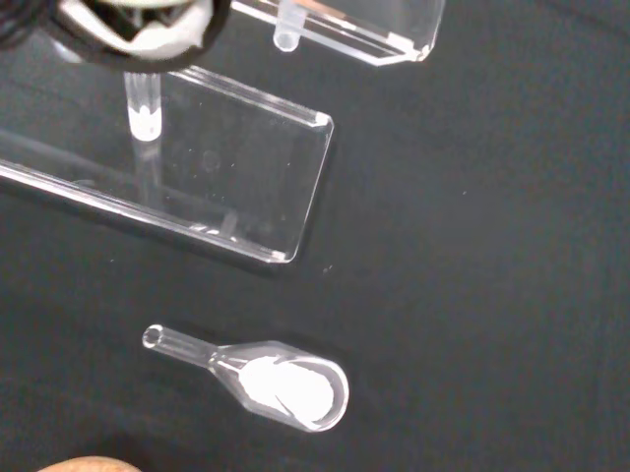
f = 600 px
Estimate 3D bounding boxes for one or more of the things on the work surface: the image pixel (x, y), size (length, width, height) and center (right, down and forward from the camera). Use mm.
1. clear plastic scoop: [276, 381]; [107, 35, 16]; [-34, 68, 305] mm

